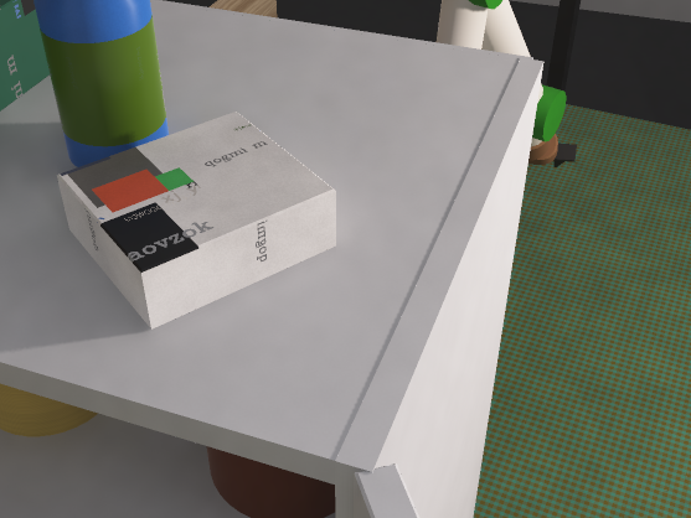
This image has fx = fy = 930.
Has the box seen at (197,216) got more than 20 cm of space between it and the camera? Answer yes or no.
yes
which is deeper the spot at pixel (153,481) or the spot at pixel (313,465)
spot at pixel (153,481)
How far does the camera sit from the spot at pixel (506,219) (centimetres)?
49.4
